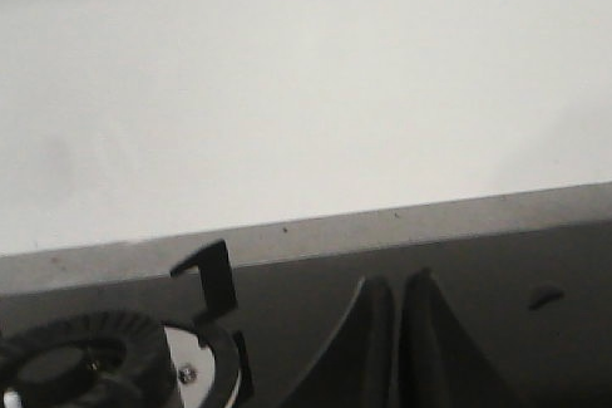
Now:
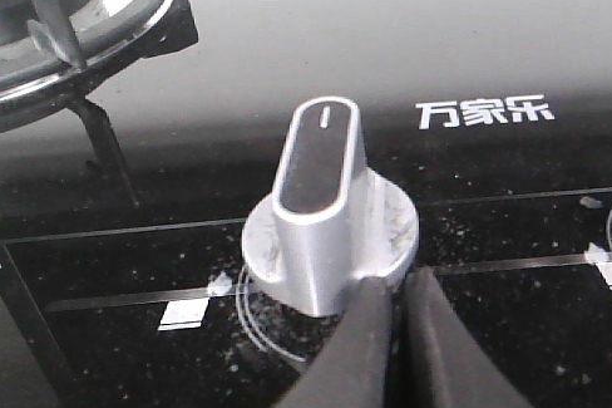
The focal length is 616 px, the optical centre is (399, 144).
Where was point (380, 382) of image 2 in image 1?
on the gripper
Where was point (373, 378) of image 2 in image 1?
on the gripper
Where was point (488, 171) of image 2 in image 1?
out of view
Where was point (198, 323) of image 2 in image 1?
out of view
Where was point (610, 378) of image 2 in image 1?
out of view
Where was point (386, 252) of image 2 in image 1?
out of view
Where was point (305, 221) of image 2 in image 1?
out of view
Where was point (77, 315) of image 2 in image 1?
out of view
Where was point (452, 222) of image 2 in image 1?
out of view
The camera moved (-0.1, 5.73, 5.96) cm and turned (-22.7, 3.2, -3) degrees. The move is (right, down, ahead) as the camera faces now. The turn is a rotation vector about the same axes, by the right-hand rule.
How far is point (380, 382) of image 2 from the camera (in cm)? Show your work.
Match in image 1: it moves with the camera, so can't triangulate
Depth: about 7.5 cm
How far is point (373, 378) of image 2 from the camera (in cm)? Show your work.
Match in image 1: it moves with the camera, so can't triangulate
Depth: about 7.4 cm
